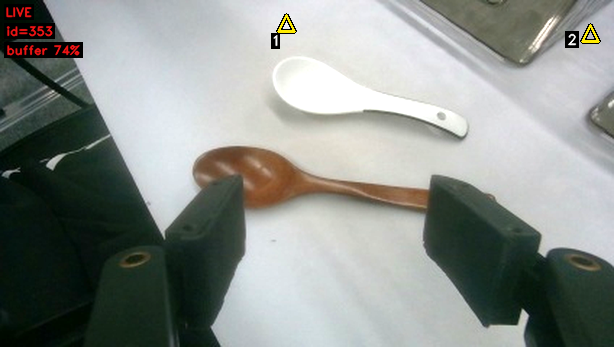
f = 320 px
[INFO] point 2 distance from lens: 23.0 cm
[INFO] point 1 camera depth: 26.8 cm
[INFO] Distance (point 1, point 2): 23.0 cm
